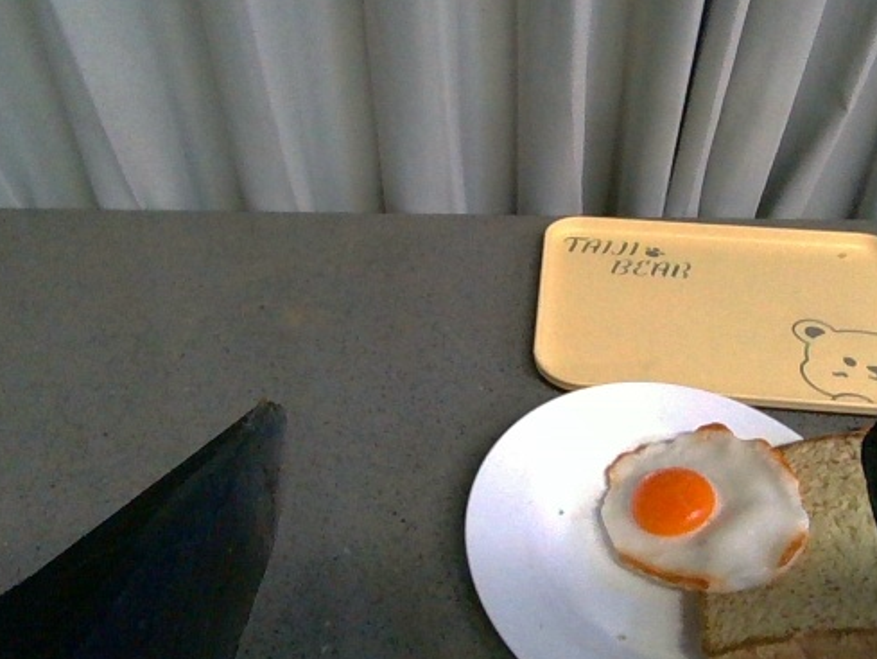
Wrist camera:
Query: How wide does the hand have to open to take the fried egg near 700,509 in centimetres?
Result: About 9.4 cm.
